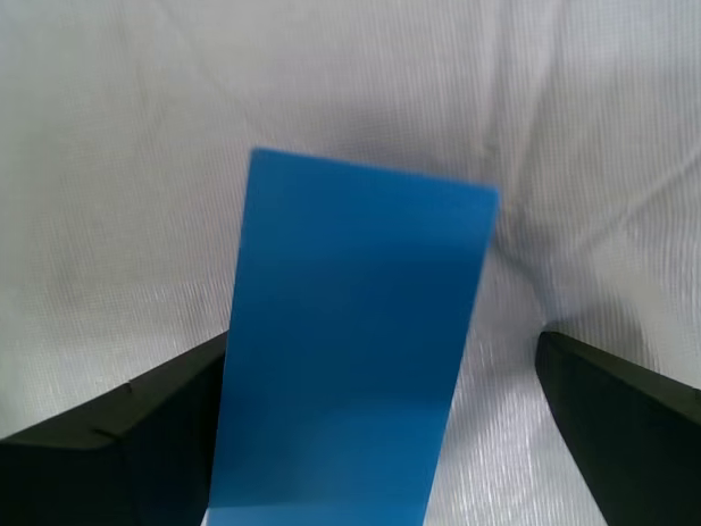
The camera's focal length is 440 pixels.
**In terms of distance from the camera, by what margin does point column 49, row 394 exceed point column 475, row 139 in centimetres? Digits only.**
2.5

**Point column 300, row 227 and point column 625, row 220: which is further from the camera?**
point column 625, row 220

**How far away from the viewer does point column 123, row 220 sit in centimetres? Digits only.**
12.6

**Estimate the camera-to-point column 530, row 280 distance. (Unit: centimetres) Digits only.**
10.9

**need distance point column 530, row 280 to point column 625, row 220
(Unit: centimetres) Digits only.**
2.7

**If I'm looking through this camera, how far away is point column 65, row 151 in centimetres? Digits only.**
12.6

